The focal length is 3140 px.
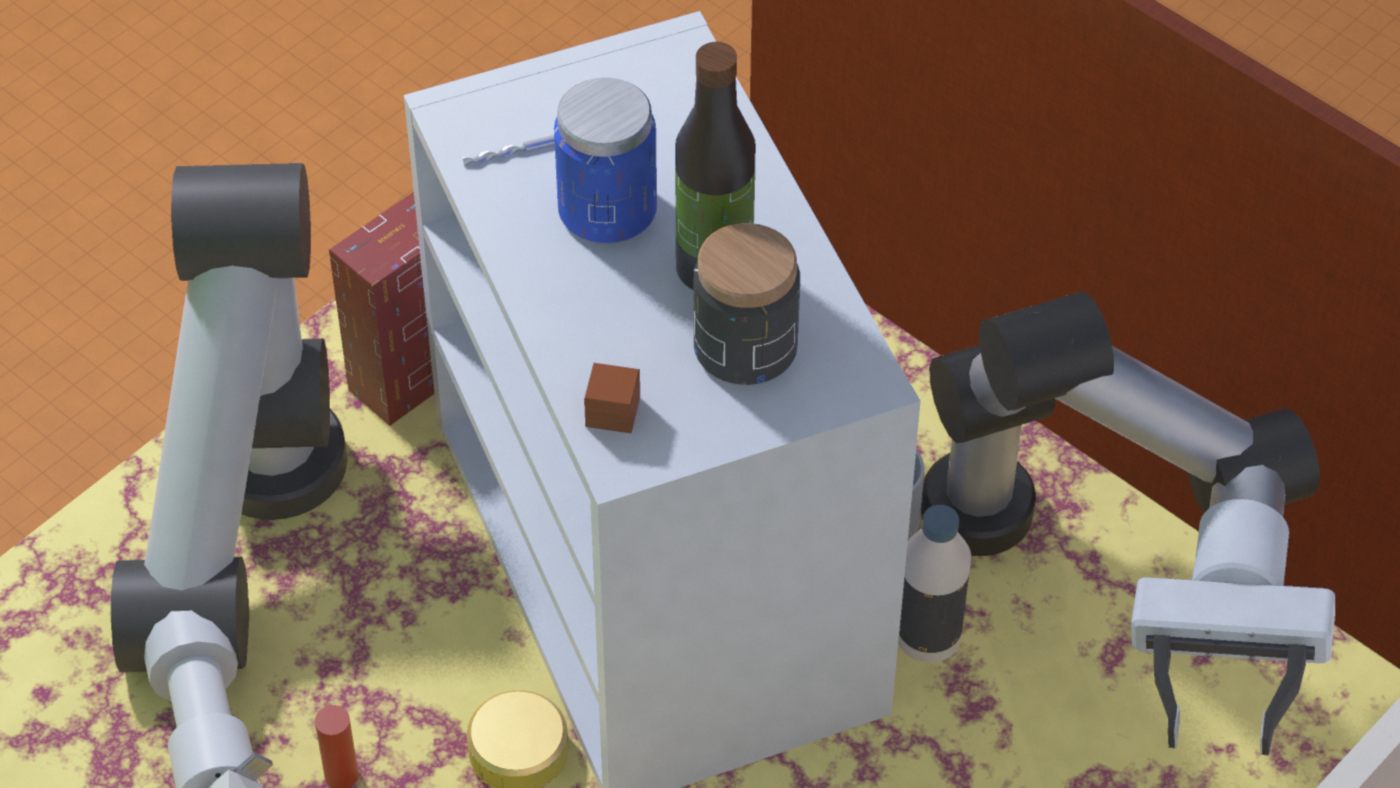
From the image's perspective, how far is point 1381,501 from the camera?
3066 millimetres

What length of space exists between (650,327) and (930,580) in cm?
39.1

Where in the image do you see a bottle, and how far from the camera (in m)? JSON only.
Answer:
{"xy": [712, 159], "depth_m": 2.303}

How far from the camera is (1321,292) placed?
2.937 m

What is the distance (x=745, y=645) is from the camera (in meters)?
2.520

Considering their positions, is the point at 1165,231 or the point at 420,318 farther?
the point at 1165,231

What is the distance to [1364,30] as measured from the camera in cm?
419.3

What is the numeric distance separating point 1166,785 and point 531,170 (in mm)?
750

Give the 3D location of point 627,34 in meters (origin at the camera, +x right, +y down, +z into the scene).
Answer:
(-0.060, -0.297, 2.591)

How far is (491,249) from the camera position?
8.024 ft

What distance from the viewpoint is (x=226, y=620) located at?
266.0cm

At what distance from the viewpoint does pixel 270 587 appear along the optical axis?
9.110ft

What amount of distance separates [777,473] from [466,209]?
33.9 centimetres

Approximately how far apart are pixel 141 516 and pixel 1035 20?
3.152 feet

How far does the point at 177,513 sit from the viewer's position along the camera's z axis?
2.655m

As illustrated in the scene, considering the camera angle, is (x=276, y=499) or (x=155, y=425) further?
(x=155, y=425)

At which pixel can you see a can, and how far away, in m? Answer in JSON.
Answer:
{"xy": [517, 740], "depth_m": 2.638}

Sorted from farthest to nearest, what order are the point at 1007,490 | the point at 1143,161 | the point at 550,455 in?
1. the point at 1143,161
2. the point at 1007,490
3. the point at 550,455

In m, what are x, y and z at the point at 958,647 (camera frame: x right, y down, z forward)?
(0.226, 0.221, 2.739)
